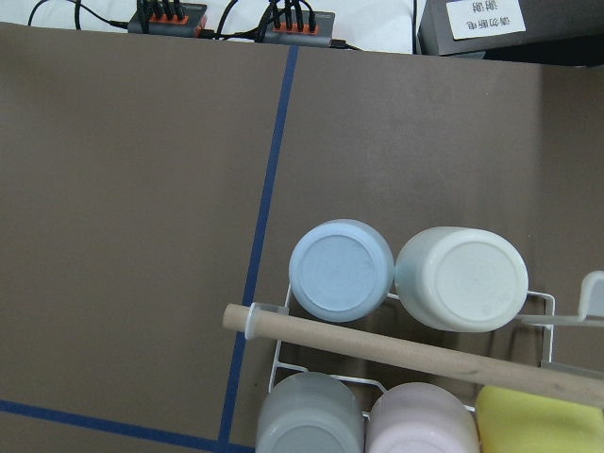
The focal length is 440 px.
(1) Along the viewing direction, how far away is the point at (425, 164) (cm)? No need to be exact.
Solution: That's 42 cm.
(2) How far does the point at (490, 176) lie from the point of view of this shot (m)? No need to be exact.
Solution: Depth: 0.42 m.
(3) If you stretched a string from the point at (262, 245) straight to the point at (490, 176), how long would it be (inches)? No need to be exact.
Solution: About 9 in, straight-line.
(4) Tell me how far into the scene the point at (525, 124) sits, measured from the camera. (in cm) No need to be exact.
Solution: The point at (525, 124) sits about 42 cm away.
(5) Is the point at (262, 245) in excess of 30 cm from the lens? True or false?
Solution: true
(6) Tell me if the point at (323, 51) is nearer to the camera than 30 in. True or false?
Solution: true
